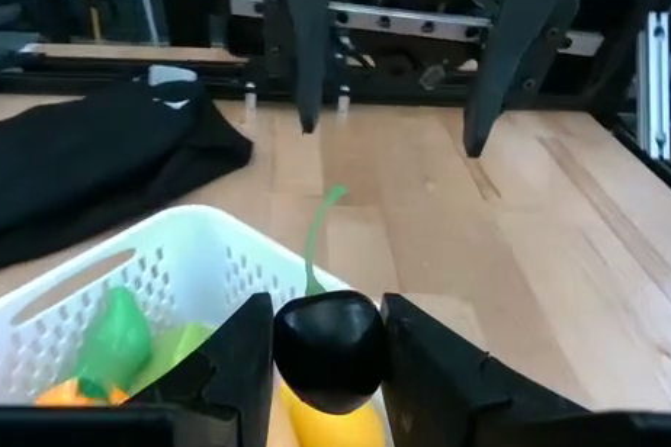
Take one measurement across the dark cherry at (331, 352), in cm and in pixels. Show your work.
True size: about 2.3 cm
Endpoints: (321, 293), (341, 412)
Apparent size = sqrt((341 - 321)^2 + (412 - 293)^2) = 121 px
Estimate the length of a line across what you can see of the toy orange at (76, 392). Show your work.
True size: about 3.1 cm
Endpoints: (44, 392), (125, 392)
Apparent size = 125 - 44 = 81 px
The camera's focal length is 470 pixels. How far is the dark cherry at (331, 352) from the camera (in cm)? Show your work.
Distance from the camera = focal length * true size / apparent size = 470 * 2.3 / 121 = 8.9 cm
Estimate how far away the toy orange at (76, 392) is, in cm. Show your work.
Distance from the camera = focal length * true size / apparent size = 470 * 3.1 / 81 = 18.0 cm
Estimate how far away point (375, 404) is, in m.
0.218
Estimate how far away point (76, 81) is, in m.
0.549
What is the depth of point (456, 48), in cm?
22.8
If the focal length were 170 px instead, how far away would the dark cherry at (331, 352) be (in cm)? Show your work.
Distance from the camera = focal length * true size / apparent size = 170 * 2.3 / 121 = 3.2 cm
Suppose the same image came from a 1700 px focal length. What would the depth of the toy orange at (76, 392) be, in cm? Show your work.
Distance from the camera = focal length * true size / apparent size = 1700 * 3.1 / 81 = 65.1 cm
